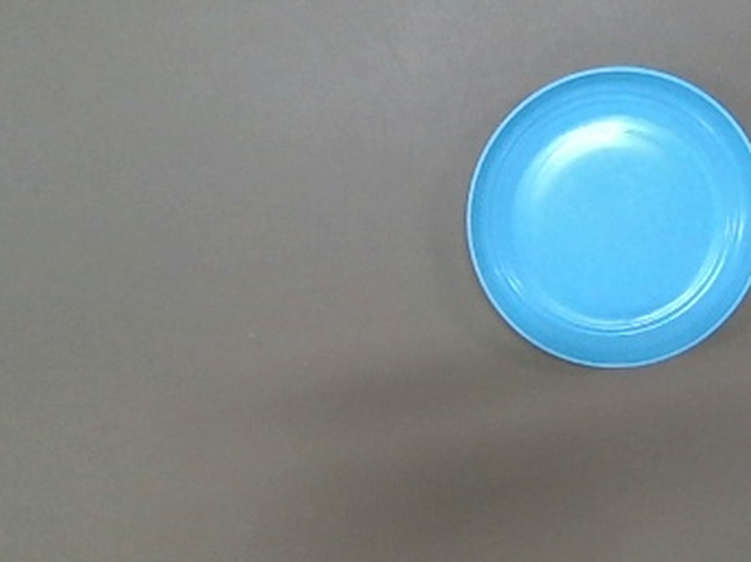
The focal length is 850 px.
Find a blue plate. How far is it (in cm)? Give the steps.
Position in the image: (616, 193)
Opposite edges: (617, 68), (617, 366)
Size in the image = 366 - 68 = 298 px
Actual size ≈ 19.6 cm
Distance = focal length × actual size / size in the image = 850 × 19.6 / 298 = 55.9 cm
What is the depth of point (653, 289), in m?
0.580
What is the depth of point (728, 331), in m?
0.590
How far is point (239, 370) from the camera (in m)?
0.595
